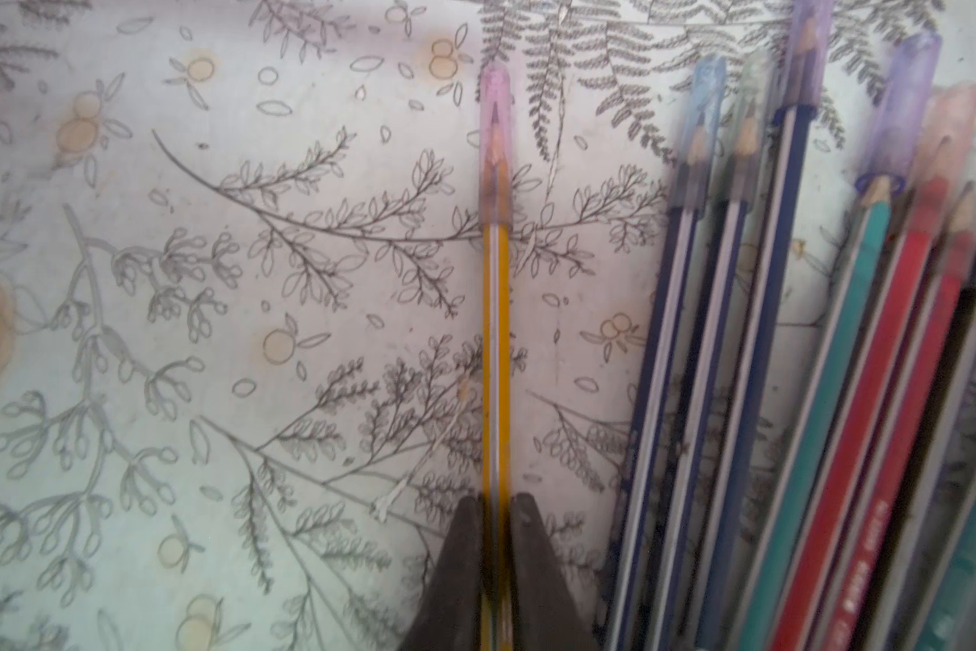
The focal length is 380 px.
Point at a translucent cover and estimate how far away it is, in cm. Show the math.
Pixel: (896, 126)
Opposite edges: (883, 174), (922, 32)
Size in the image = √((922 - 883)² + (174 - 32)²) = 147 px
True size ≈ 4.5 cm
Depth = focal length × true size / size in the image = 380 × 4.5 / 147 = 11.6 cm
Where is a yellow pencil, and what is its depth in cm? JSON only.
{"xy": [495, 197], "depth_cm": 10.8}
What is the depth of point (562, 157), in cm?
11.6
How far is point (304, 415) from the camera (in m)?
0.105
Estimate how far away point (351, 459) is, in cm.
10.3
